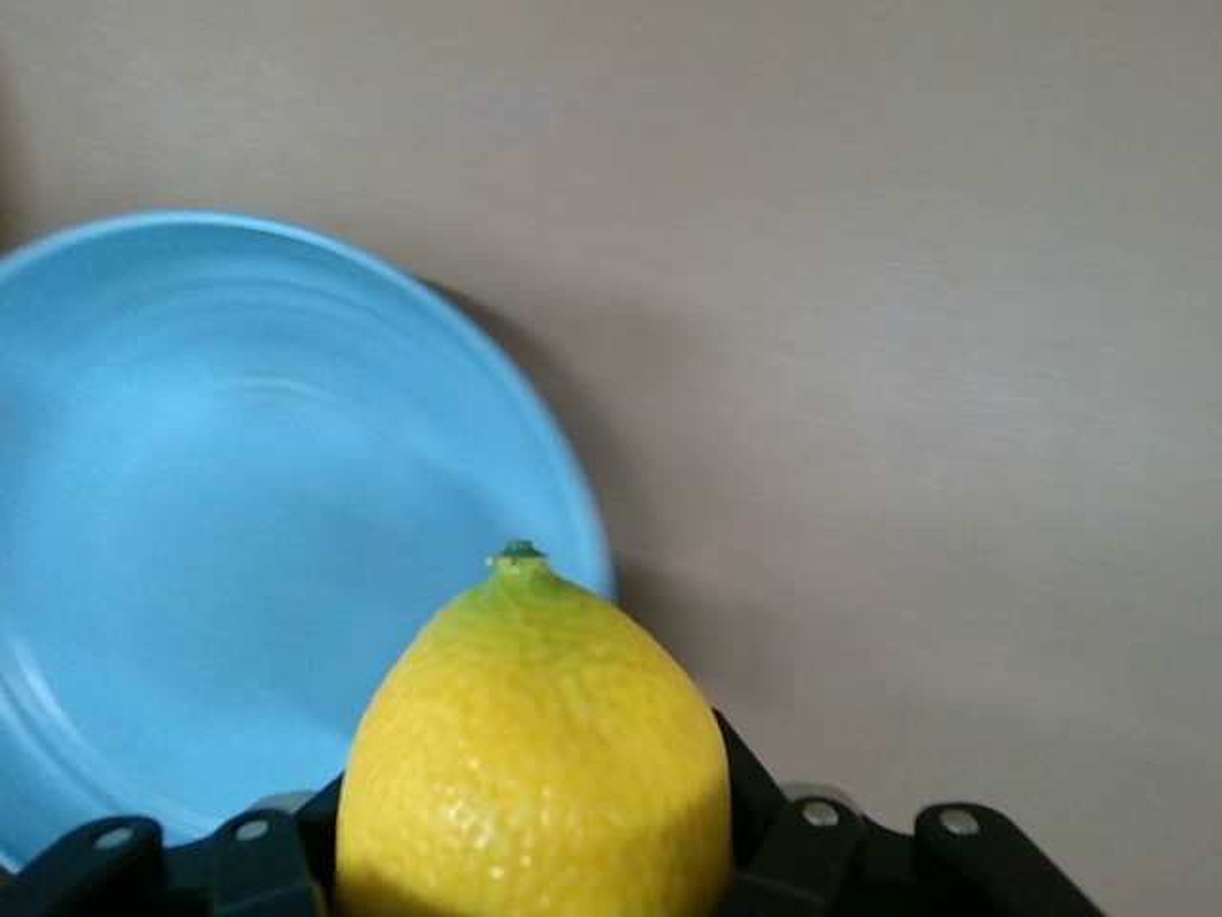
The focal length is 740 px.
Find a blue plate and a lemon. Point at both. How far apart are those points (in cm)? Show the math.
Blue plate: at (270, 449), depth ≈ 20.1 cm
Lemon: at (537, 772), depth ≈ 9.7 cm
Difference across the image ≈ 9.5 cm
Depth difference = 20.1 − 9.7 = 10.4 cm
Distance = √(difference across the image² + depth difference²) = √(9.5² + 10.4²) = 14.1 cm
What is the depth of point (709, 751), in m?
0.11
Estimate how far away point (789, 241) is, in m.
0.19
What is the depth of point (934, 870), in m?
0.10
